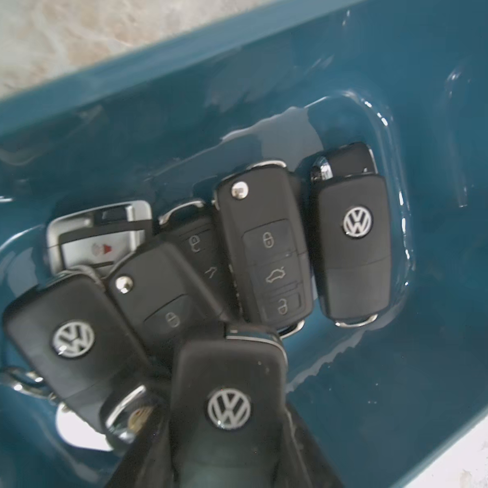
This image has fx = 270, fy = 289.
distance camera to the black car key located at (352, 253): 11 centimeters
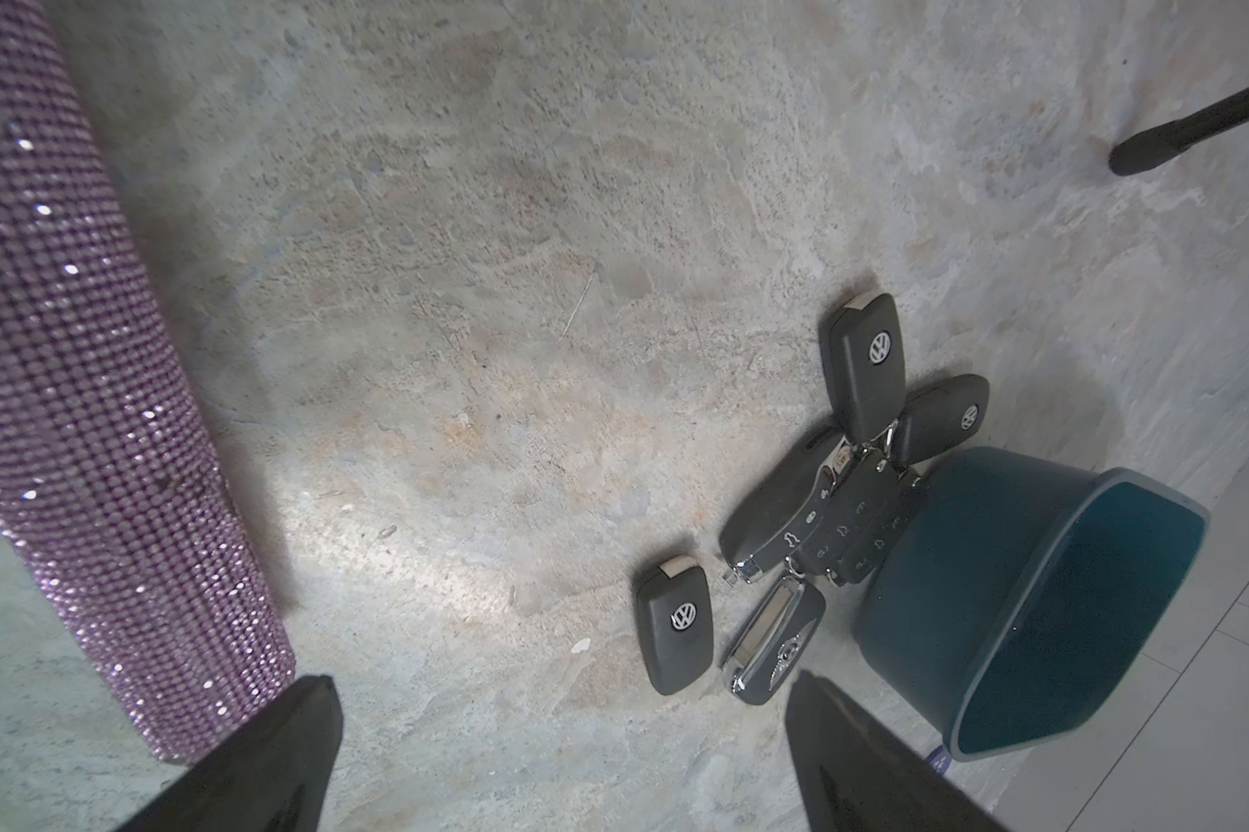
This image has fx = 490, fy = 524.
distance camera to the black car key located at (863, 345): 20 centimeters
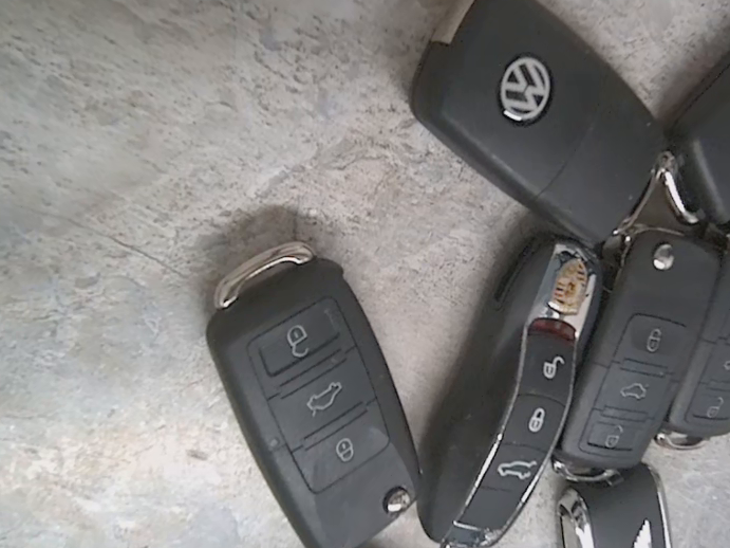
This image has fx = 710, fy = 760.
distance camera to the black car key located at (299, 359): 15 centimeters
